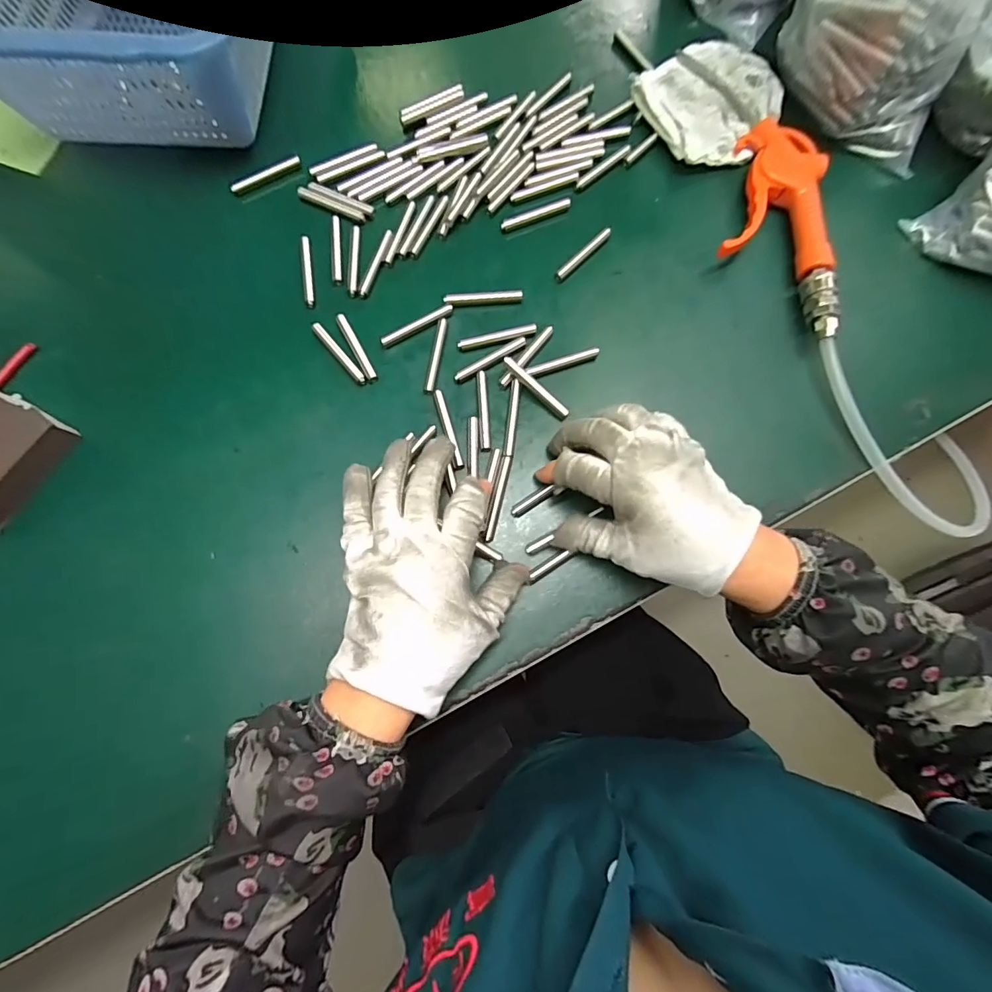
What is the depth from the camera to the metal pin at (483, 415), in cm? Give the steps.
Opposite edges: (480, 370), (486, 451)
Physical size across the view ≈ 5.6 cm
Size in the image = √((486 − 480)² + (451 − 370)²) = 81 px
Focal length ≈ 460 px
Depth = focal length × physical size ÷ size in the image = 460 × 5.6 ÷ 81 = 31.8 cm
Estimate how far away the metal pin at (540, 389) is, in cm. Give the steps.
Opposite edges: (504, 360), (566, 417)
Physical size across the view ≈ 6.0 cm
Size in the image = √((566 − 504)² + (417 − 360)²) = 84 px
Depth = focal length × physical size ÷ size in the image = 460 × 6.0 ÷ 84 = 32.9 cm
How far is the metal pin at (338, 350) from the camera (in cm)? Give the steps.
Opposite edges: (313, 323), (364, 384)
Physical size across the view ≈ 5.8 cm
Size in the image = √((364 − 313)² + (384 − 323)²) = 80 px
Depth = focal length × physical size ÷ size in the image = 460 × 5.8 ÷ 80 = 33.4 cm
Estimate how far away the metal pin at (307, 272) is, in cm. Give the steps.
Opposite edges: (304, 235), (310, 308)
Physical size across the view ≈ 5.5 cm
Size in the image = √((310 − 304)² + (308 − 235)²) = 73 px
Depth = focal length × physical size ÷ size in the image = 460 × 5.5 ÷ 73 = 34.7 cm
